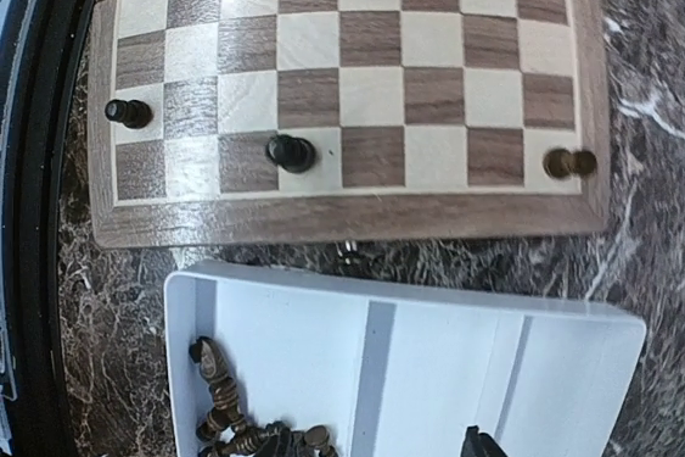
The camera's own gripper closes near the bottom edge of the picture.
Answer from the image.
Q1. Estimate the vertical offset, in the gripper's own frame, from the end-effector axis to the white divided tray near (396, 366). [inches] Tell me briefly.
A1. Move the gripper 3.2 in down.

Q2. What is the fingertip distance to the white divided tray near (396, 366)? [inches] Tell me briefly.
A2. It measures 5.7 in.

